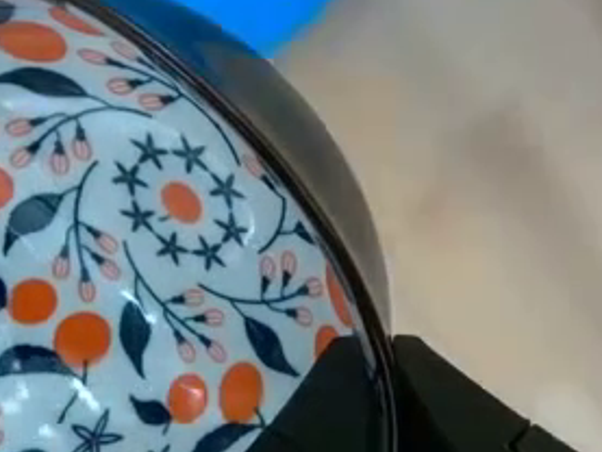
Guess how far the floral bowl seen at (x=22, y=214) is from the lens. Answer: 15.6 centimeters
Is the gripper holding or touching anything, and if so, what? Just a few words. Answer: The rim of a patterned bowl
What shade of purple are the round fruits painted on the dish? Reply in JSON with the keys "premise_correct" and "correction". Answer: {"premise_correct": false, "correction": "The round fruits are orange, not purple."}
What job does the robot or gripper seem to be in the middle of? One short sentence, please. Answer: It seems to be grasping a piece of patterned dishware by its rim, perhaps to move it.
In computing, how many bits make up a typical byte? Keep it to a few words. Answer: Eight bits
